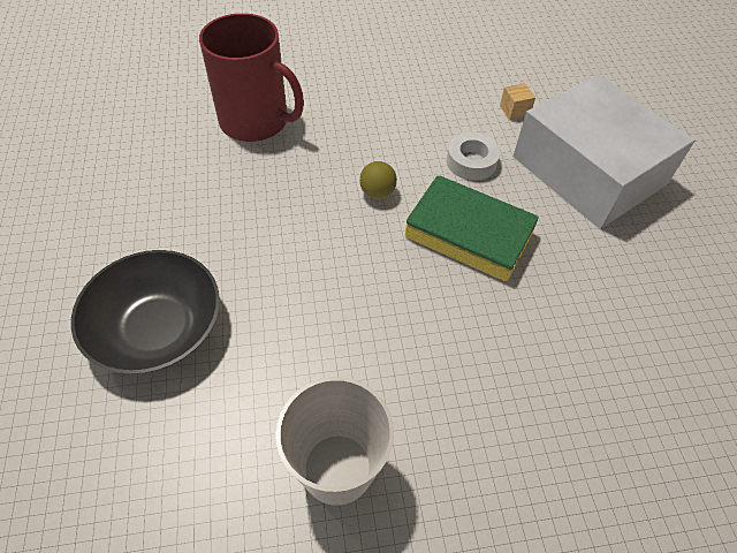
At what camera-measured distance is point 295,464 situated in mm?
432

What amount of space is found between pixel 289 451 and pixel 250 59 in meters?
0.39

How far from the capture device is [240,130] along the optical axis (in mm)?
676

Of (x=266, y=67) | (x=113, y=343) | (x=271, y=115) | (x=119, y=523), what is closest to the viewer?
(x=119, y=523)

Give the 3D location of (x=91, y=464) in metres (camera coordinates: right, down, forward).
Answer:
(-0.221, 0.150, 0.474)

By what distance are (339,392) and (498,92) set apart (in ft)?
1.58

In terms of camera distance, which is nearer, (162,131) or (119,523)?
(119,523)

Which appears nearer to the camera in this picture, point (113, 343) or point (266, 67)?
point (113, 343)

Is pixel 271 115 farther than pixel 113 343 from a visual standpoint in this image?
Yes

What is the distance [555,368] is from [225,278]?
321mm

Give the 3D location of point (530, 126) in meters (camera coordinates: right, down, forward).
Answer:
(0.173, -0.161, 0.637)

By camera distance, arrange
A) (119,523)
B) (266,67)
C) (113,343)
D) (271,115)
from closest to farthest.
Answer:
1. (119,523)
2. (113,343)
3. (266,67)
4. (271,115)

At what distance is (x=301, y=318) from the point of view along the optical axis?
556 millimetres

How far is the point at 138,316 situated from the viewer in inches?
21.58

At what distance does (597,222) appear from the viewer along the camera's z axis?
0.62 metres

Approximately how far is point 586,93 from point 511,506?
43.9 centimetres

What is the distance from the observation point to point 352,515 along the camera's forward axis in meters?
0.46

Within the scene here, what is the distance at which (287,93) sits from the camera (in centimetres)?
73.9

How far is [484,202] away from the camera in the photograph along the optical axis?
1.993 feet

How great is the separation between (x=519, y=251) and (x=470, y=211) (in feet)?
0.22

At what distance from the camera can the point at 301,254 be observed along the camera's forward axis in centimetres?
59.8

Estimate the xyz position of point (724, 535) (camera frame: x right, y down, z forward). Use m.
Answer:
(0.273, 0.198, 0.455)

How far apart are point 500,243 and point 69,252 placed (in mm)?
426
